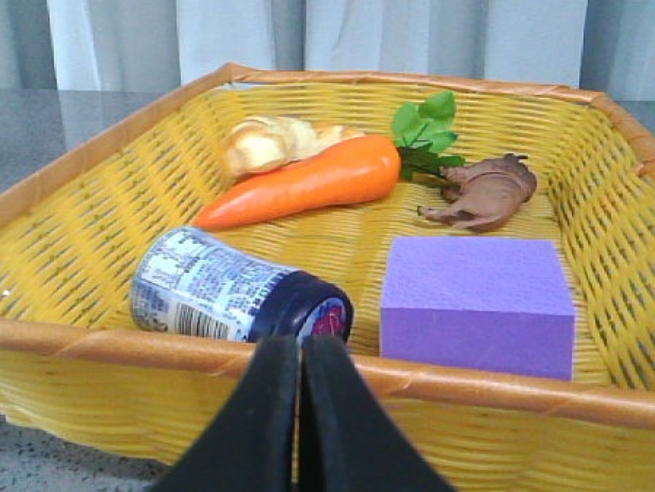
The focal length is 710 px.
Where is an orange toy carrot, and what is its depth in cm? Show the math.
Location: (356, 171)
Edge pixels: (203, 209), (398, 160)
Span in the image = sqrt((398 - 203)**2 + (209 - 160)**2) = 201 px
Physical span ~ 12.8 cm
Depth = focal length * physical span / span in the image = 710 * 12.8 / 201 = 45.2 cm
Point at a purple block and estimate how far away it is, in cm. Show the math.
Location: (476, 302)
Edge pixels: (383, 294), (573, 311)
Span in the image = sqrt((573 - 383)**2 + (311 - 294)**2) = 191 px
Physical span ~ 5.8 cm
Depth = focal length * physical span / span in the image = 710 * 5.8 / 191 = 21.6 cm
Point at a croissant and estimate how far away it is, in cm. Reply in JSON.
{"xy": [263, 143], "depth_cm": 43.5}
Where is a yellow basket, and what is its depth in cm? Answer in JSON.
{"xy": [13, 297], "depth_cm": 28.1}
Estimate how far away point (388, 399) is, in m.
0.188
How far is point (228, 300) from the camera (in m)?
0.262
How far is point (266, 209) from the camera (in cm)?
42.3
